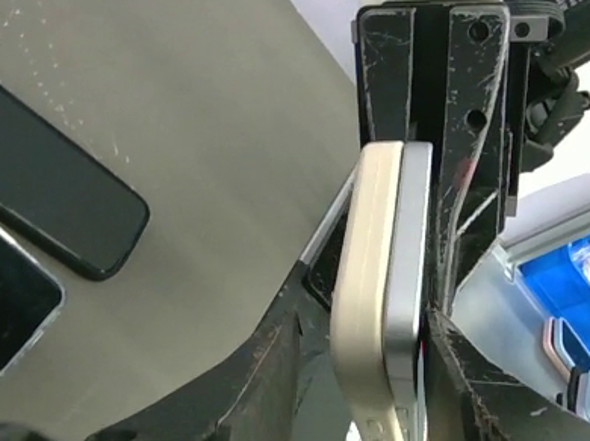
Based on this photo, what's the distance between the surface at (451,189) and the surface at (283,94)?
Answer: 17.7 inches
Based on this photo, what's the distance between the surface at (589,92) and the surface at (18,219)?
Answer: 14.3 inches
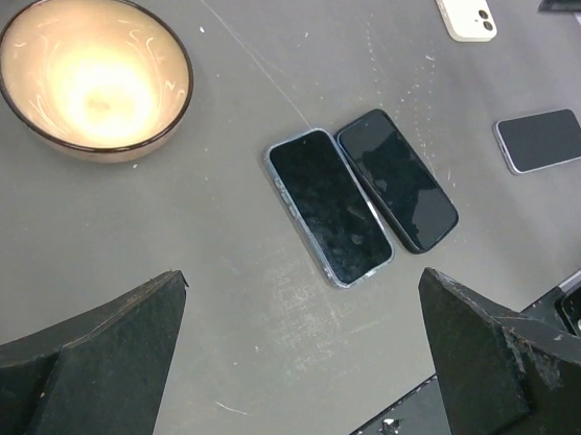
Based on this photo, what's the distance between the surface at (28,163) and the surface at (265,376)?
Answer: 10.1 inches
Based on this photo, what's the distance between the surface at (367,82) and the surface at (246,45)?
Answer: 5.4 inches
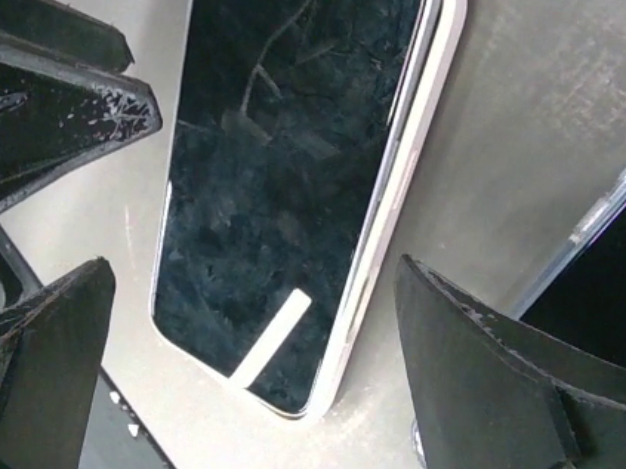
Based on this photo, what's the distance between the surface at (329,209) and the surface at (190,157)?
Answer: 2.0 inches
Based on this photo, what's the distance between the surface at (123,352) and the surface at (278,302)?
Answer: 4.4 inches
